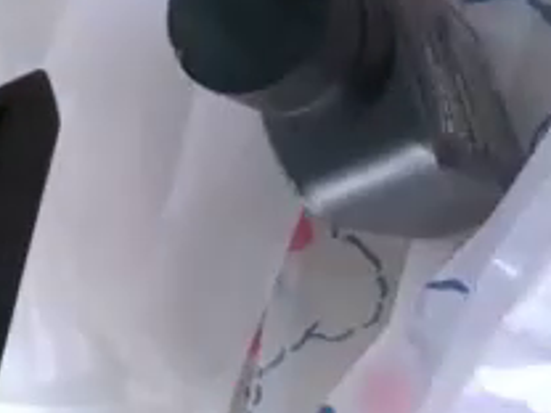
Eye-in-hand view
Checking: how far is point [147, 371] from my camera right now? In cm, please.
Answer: 26.4 cm
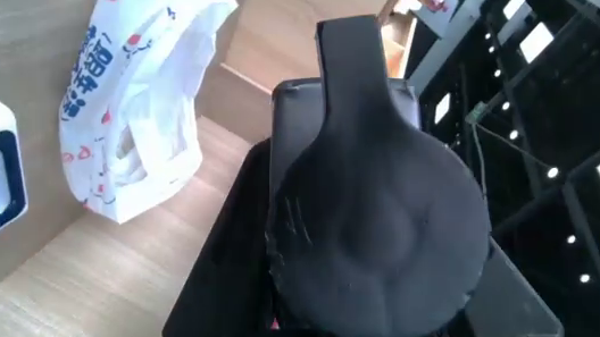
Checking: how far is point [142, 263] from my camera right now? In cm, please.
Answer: 54.4 cm
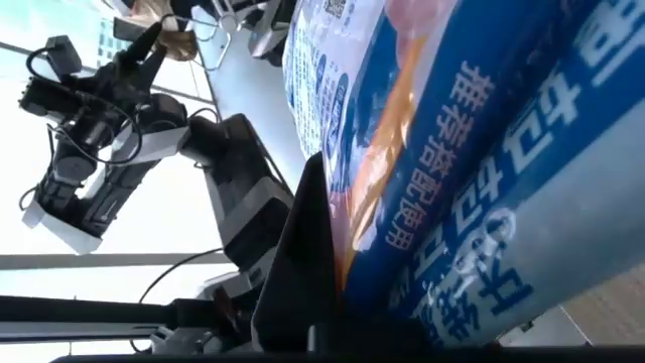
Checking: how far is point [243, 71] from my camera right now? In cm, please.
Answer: 256.3 cm
